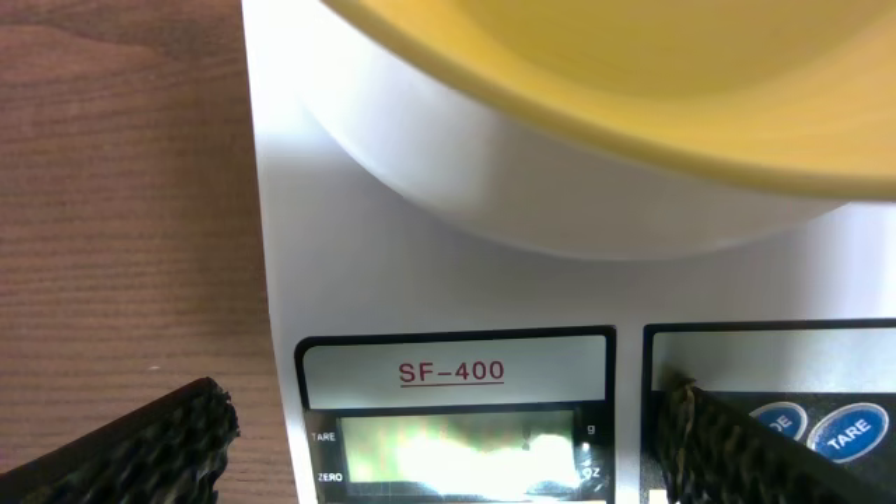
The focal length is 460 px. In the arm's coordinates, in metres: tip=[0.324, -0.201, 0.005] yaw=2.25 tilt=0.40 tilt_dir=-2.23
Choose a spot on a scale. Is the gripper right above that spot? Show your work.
Scale: at (534, 336)
Where the gripper would land: (448, 408)
Offset right in the image ≈ 0.017 m
Offset up in the image ≈ 0.017 m
Image right, in the arm's axes = (cos(yaw), sin(yaw)) = (cos(2.25), sin(2.25)) = (-0.628, 0.778)
Image up, in the arm's axes = (-sin(yaw), cos(yaw)) = (-0.778, -0.628)
Move = offset right × image right + offset up × image up = 0.017 × (-0.628, 0.778) + 0.017 × (-0.778, -0.628) = (-0.024, 0.003) m
Target = tip + move = (0.324, -0.201) + (-0.024, 0.003) = (0.300, -0.198) m
Length of the move = √((-0.024)² + 0.003²) = 0.024 m
Lined up (within 0.02 m)? 0.024 ≥ 0.02, so no
